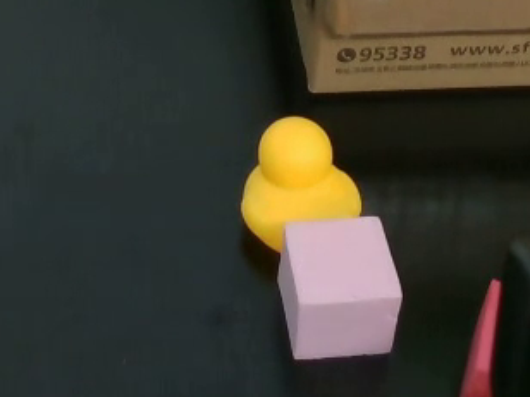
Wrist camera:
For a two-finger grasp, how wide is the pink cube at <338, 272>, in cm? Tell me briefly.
roughly 4.3 cm
